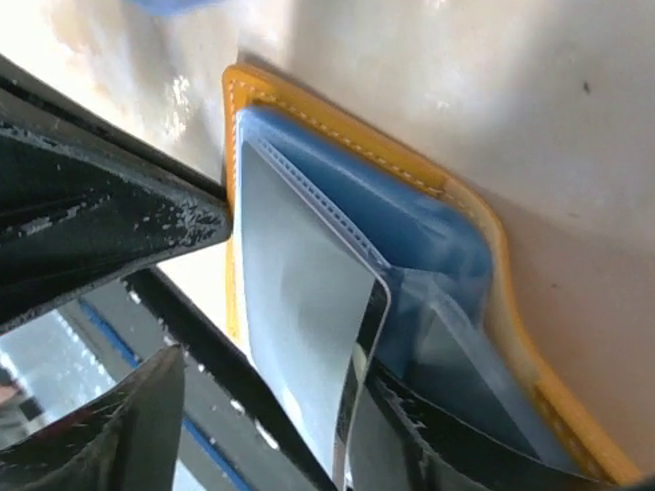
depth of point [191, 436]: 12 inches
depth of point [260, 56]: 5 inches
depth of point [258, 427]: 9 inches
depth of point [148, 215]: 6 inches
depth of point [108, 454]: 3 inches
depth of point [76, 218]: 5 inches
